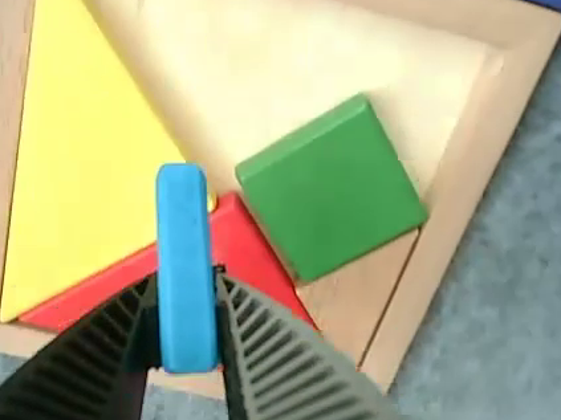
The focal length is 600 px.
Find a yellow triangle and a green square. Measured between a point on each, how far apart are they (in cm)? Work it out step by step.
Yellow triangle: at (81, 163), depth ~ 14.5 cm
Green square: at (333, 187), depth ~ 14.5 cm
Difference across the image ~ 6.1 cm
Depth difference = 14.5 - 14.5 = 0.0 cm
Total distance = sqrt(difference across the image**2 + depth difference**2) = sqrt(6.1**2 + 0.0**2) = 6.1 cm
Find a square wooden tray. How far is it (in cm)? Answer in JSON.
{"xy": [519, 58], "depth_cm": 13.3}
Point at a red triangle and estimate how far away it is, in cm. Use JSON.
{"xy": [247, 262], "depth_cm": 15.5}
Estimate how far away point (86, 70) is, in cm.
13.5
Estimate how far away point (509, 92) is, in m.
0.14
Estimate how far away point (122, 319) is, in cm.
11.3
